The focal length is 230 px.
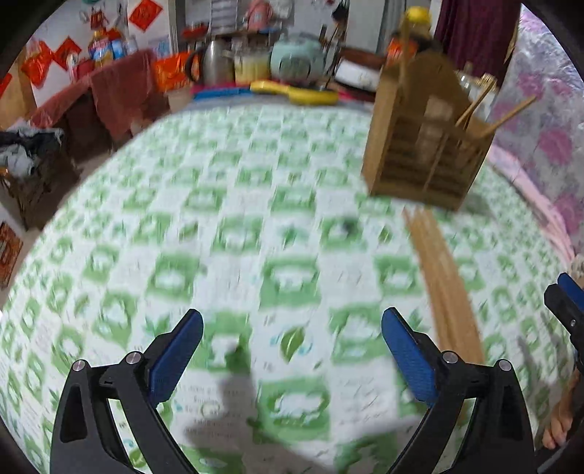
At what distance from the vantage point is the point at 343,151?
0.323 meters

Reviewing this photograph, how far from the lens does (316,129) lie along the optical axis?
14.88 inches

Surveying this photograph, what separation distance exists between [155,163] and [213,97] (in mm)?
650

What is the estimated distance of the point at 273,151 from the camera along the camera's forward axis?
0.304 m

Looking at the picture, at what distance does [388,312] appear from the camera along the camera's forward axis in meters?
0.106

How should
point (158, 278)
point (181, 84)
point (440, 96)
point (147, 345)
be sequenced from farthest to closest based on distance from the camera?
point (181, 84) > point (440, 96) > point (158, 278) > point (147, 345)

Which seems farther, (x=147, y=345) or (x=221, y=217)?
(x=221, y=217)

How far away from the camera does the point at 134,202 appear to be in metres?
0.217

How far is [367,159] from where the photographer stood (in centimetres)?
26.2

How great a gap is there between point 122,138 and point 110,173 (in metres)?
1.579

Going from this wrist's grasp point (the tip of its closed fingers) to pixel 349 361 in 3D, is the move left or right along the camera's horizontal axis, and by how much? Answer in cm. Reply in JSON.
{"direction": "right", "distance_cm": 3.7}

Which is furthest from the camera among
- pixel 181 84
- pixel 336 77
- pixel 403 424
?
pixel 181 84

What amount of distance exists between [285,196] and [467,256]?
0.219 m

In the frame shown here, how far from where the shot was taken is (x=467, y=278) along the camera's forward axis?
180 mm

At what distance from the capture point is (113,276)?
0.501 ft

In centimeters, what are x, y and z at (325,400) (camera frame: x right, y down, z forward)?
(2.0, 9.2, 11.4)

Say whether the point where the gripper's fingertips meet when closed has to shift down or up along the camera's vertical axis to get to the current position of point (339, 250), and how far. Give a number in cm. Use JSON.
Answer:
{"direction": "up", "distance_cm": 3.4}

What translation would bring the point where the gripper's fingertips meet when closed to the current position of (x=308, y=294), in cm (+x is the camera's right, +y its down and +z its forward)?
(1.1, -0.1, 3.2)

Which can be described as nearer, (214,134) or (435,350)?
(435,350)

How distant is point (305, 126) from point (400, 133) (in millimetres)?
242

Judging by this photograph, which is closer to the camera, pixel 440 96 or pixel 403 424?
pixel 403 424

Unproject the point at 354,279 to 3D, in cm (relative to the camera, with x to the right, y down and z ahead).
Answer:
(4.9, 2.4, 17.3)

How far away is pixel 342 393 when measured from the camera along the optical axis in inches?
4.60

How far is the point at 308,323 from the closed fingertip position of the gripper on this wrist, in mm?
26

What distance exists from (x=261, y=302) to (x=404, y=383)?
0.386ft

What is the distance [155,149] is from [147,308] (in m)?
0.313

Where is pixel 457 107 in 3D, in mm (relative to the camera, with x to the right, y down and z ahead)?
(215, -186, 190)
